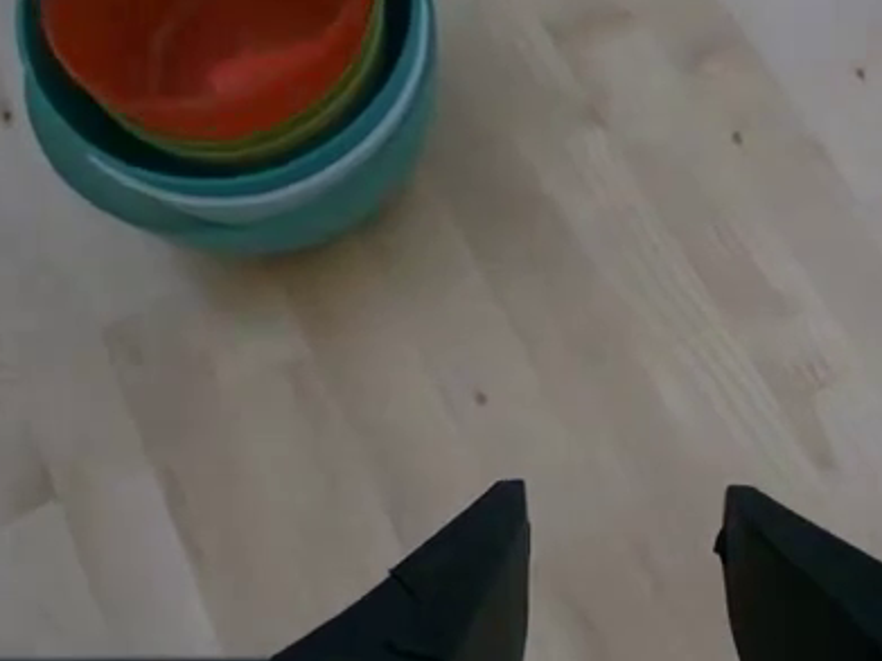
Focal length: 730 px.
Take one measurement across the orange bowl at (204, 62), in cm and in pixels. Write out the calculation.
True size: about 10.3 cm
Edges: (62, 64), (350, 64)
Size in the image = 350 - 62 = 288 px
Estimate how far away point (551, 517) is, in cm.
32.0
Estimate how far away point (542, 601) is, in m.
0.311
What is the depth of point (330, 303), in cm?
34.9
